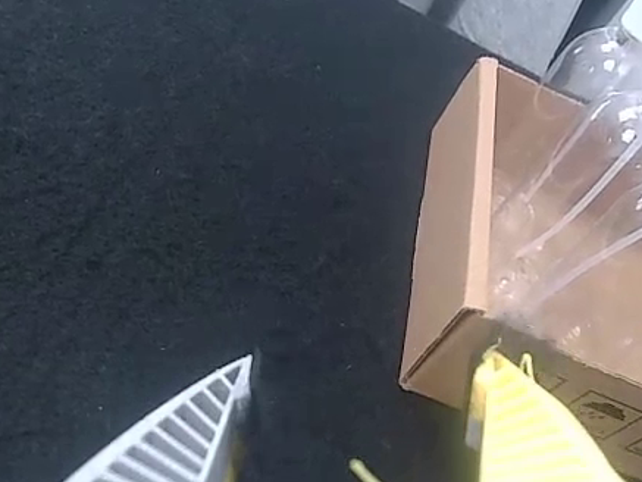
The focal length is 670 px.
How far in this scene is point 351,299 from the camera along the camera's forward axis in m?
0.24

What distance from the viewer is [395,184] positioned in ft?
0.95

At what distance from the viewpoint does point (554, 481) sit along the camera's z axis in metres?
0.09

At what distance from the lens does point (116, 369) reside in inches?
7.73

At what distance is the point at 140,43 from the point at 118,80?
0.087 ft

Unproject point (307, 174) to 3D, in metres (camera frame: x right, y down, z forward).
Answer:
(-0.005, -0.027, 0.274)

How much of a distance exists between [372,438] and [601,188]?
4.82 inches

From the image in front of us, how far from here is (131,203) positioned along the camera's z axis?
0.764 ft

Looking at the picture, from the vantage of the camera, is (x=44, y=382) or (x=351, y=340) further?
(x=351, y=340)

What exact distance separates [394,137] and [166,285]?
14.0 cm

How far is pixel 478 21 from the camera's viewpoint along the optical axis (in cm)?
57.4

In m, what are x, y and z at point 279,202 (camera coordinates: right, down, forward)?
(-0.016, -0.015, 0.259)

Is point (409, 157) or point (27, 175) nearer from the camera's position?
point (27, 175)

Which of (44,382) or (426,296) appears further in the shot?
(426,296)

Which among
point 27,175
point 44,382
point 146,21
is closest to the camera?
point 44,382

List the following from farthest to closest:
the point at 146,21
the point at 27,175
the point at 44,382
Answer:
the point at 146,21 > the point at 27,175 > the point at 44,382

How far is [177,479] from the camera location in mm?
93

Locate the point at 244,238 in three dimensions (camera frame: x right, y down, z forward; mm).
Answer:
(-28, -1, 243)

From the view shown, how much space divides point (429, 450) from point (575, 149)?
0.12 metres

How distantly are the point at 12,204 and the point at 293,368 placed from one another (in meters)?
0.10

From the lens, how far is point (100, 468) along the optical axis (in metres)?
0.09

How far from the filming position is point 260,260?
0.24 meters

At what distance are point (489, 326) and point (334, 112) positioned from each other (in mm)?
143
